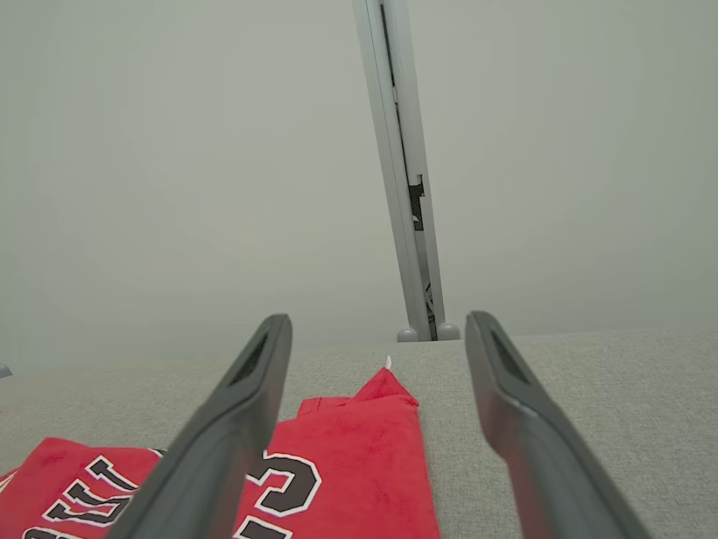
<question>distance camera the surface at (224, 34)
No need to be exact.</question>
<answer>25 inches</answer>
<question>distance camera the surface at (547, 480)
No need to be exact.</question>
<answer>3 inches</answer>
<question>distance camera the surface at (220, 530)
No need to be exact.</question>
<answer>3 inches</answer>
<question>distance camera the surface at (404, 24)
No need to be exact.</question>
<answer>24 inches</answer>
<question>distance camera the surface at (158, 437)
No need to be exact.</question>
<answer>15 inches</answer>
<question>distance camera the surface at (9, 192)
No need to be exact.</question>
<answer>33 inches</answer>
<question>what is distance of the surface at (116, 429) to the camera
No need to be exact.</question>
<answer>16 inches</answer>
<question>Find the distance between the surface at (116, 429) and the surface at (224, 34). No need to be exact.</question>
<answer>22 inches</answer>
